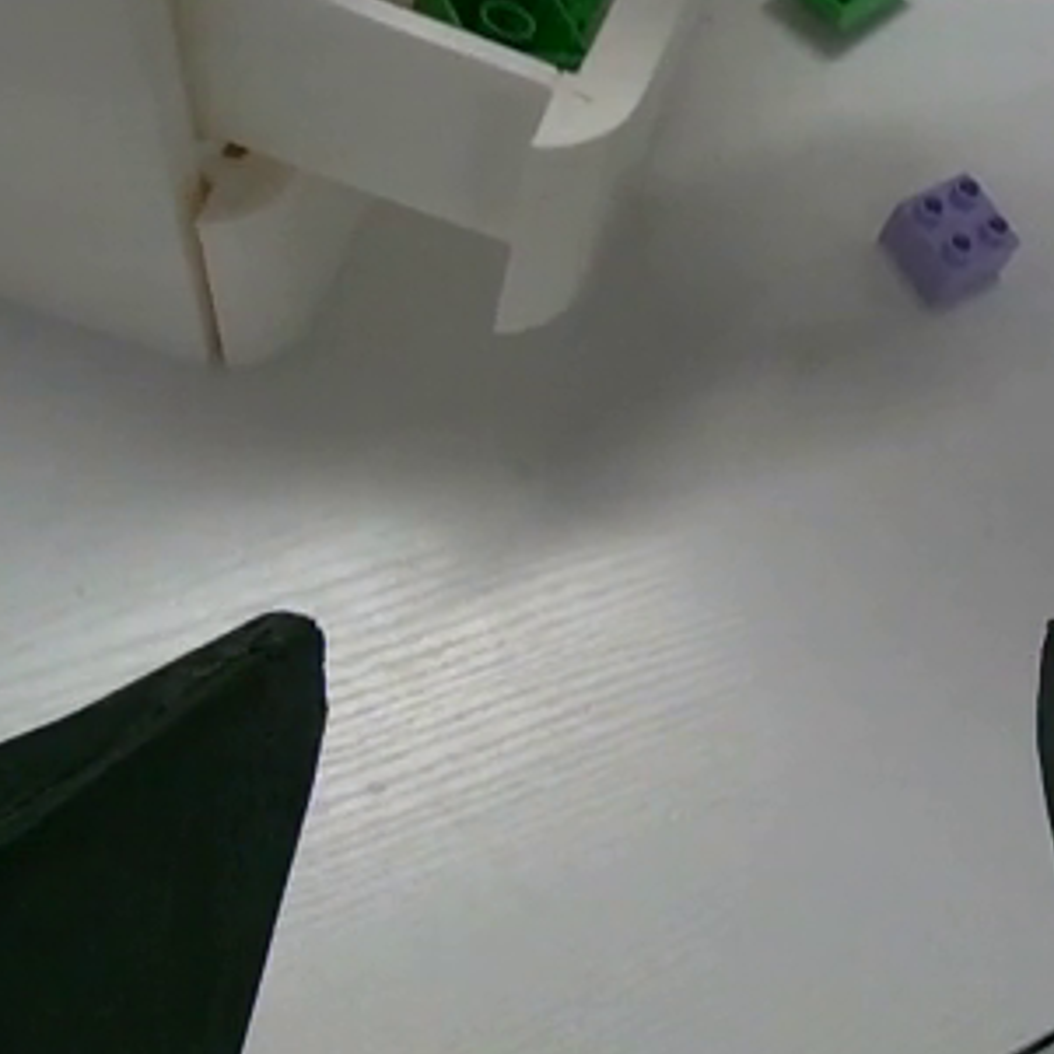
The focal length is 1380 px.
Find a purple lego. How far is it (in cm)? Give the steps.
Position in the image: (947, 236)
Endpoints: (904, 274), (993, 207)
Apparent span = √((993 − 904)² + (274 − 207)²) = 111 px
Physical span ≈ 3.7 cm
Distance = focal length × physical span / apparent span = 1380 × 3.7 / 111 = 46.0 cm
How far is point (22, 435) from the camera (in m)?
0.373
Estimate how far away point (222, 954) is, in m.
0.121
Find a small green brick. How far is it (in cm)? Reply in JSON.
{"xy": [512, 8], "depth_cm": 31.6}
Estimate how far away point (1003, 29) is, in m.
0.517
